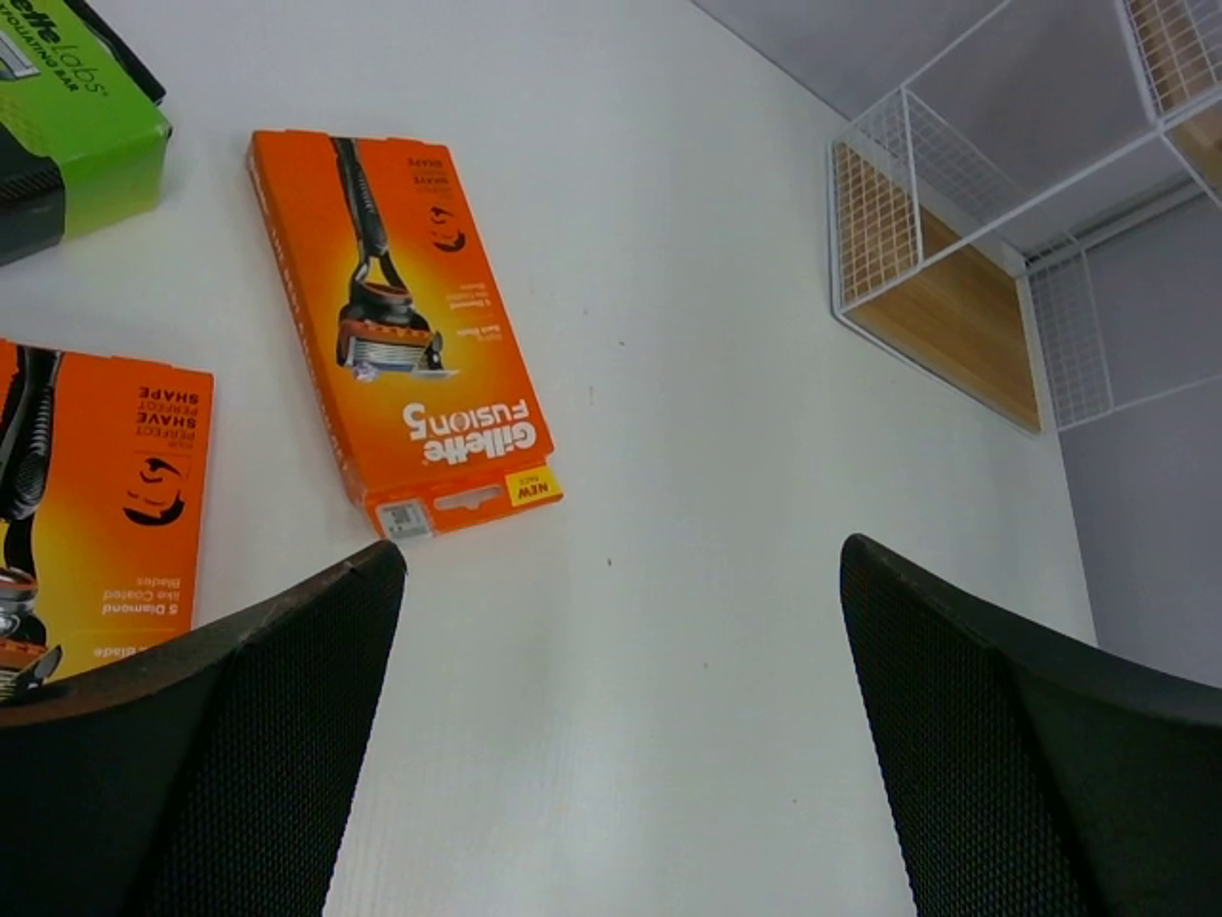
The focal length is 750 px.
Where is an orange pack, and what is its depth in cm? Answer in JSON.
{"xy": [430, 409], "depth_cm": 34.5}
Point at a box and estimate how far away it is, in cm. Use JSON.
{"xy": [83, 125], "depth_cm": 26.4}
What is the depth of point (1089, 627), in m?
0.70
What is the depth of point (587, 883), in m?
0.34
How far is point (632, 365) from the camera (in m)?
0.46
